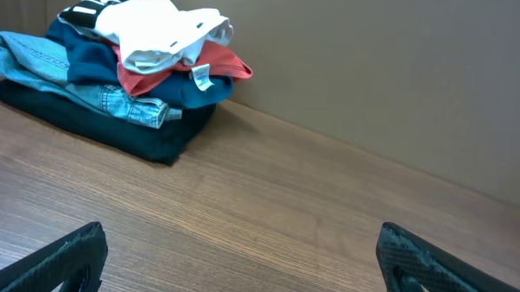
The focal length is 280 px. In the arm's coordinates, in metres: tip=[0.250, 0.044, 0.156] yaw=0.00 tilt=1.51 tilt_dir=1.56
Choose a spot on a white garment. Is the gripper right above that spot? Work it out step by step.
White garment: at (154, 28)
Spot straight below the gripper: below the picture
Gap right in the picture ~ -0.122 m
Gap up in the picture ~ 0.332 m
Picture right, in the arm's axes = (cos(yaw), sin(yaw)) = (cos(0.00), sin(0.00)) = (1.000, 0.000)
Picture up, in the arm's axes = (-sin(yaw), cos(yaw)) = (0.000, 1.000)
Move = gap right * picture right + gap up * picture up = -0.122 * (1.000, 0.000) + 0.332 * (0.000, 1.000) = (-0.122, 0.332) m
New position = tip + move = (0.250, 0.044) + (-0.122, 0.332) = (0.128, 0.376) m
Length of the move = sqrt((-0.122)**2 + 0.332**2) = 0.354 m
Lined up (within 0.02 m)? 0.354 >= 0.02, so no
